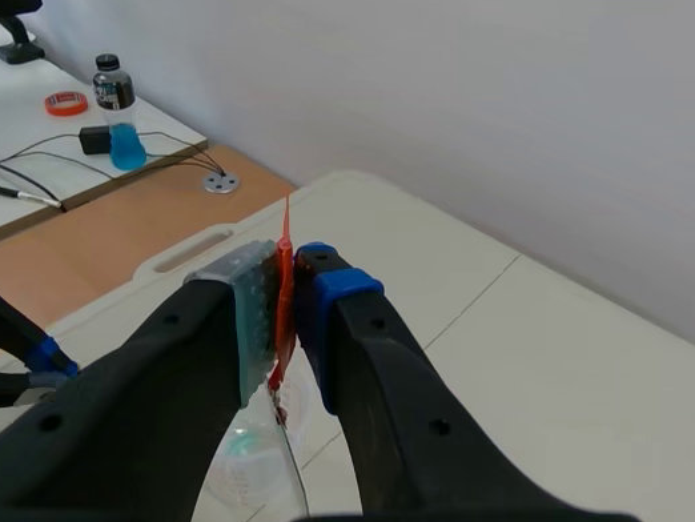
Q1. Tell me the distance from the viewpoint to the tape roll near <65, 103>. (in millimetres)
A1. Approximately 1231 millimetres.

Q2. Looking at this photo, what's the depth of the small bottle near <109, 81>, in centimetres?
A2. Somewhere near 94.2 centimetres.

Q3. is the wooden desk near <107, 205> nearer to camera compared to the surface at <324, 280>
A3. no

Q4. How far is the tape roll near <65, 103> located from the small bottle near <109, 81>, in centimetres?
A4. Just about 38.1 centimetres.

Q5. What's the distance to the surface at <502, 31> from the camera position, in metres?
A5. Looks like 0.636 metres.

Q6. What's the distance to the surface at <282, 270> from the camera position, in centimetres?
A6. 12.4 centimetres, roughly.

